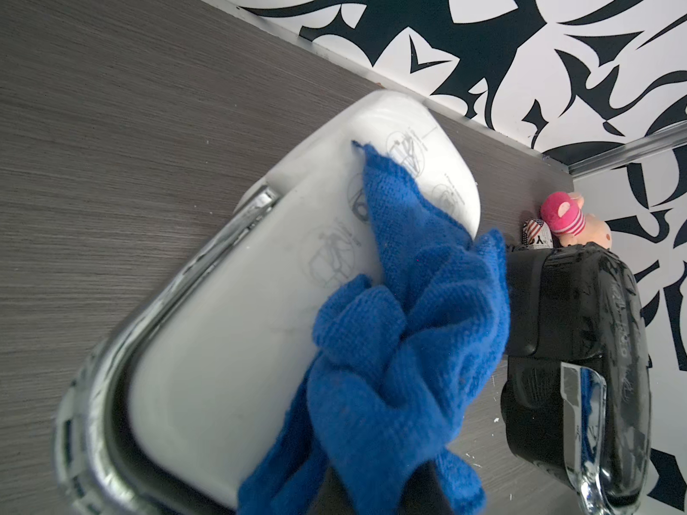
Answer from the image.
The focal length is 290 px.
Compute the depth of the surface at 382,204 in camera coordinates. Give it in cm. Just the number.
10.8
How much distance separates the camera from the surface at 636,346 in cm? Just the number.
21.0
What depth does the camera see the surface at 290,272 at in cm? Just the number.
10.0
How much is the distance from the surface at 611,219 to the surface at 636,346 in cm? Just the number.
68.0
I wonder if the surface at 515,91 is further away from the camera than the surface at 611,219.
nope
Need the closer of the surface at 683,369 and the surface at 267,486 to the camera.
surface at 267,486
